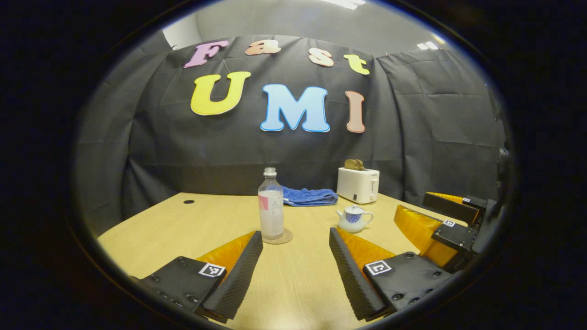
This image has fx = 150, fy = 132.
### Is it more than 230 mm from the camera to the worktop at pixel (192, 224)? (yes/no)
Yes

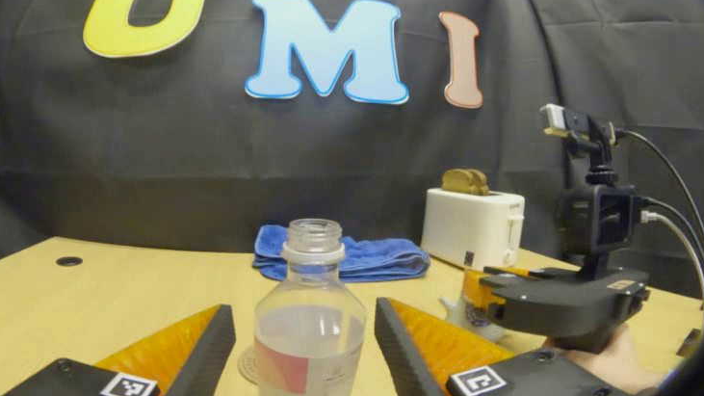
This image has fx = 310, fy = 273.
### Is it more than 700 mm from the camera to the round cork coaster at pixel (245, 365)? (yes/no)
No

